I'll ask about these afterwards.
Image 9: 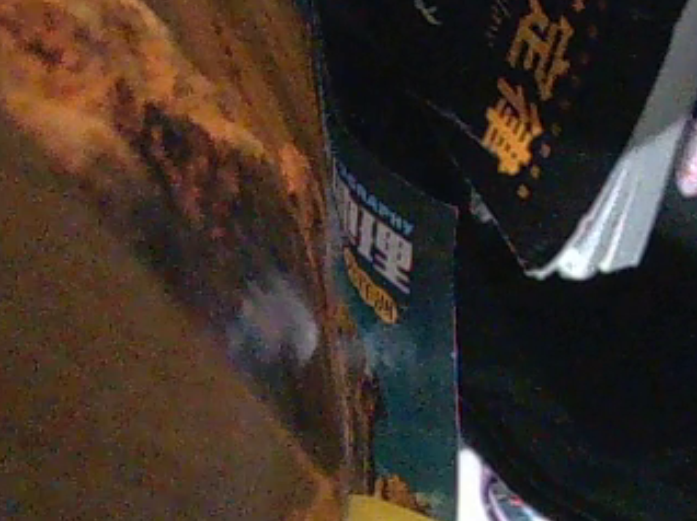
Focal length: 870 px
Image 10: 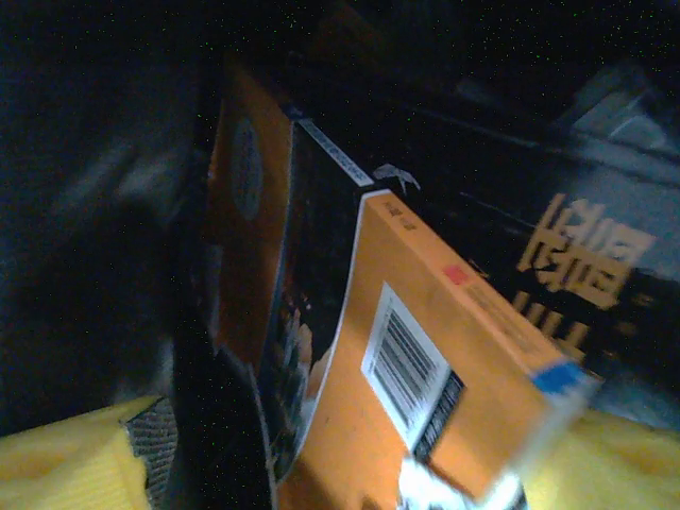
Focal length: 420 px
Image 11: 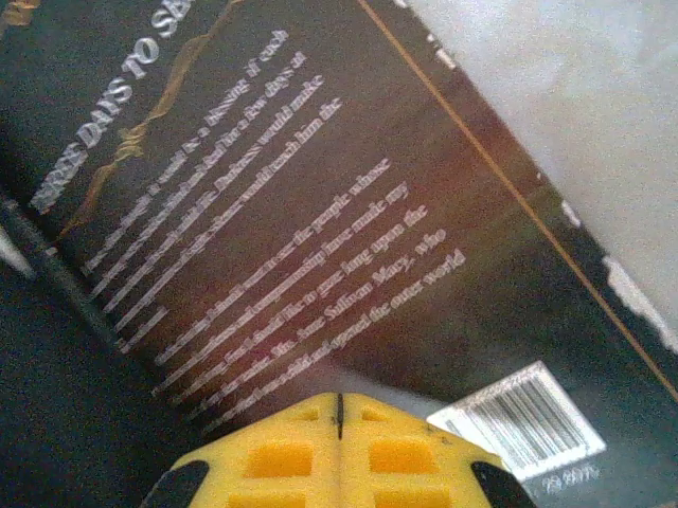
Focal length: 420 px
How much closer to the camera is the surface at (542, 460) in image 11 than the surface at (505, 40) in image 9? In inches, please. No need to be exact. 7 inches
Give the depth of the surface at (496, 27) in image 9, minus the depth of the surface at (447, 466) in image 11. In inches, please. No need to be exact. 8 inches
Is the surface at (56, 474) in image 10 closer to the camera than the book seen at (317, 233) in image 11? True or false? True
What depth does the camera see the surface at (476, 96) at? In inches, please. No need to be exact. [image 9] 12 inches
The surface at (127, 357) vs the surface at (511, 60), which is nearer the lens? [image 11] The surface at (511, 60)
